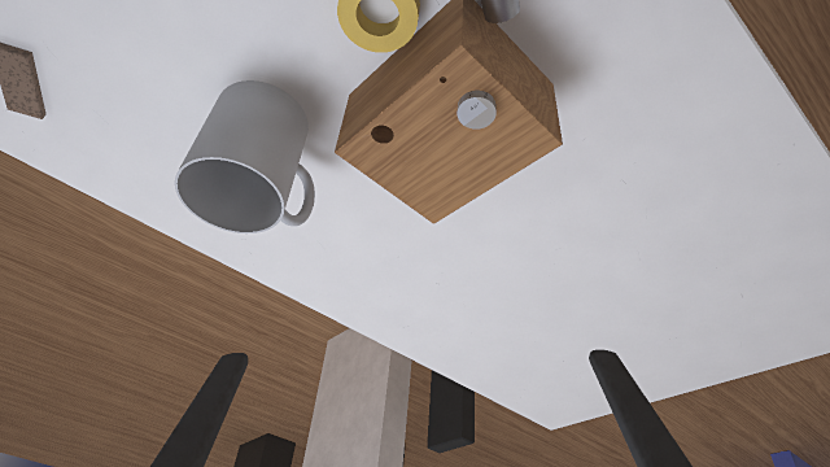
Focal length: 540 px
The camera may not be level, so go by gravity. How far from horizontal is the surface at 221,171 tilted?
about 89 degrees
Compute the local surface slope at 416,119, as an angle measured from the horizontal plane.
about 0 degrees
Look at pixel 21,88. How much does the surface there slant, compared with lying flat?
about 0 degrees
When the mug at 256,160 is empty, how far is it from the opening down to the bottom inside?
about 96 millimeters
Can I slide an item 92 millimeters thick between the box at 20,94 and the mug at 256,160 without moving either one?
yes
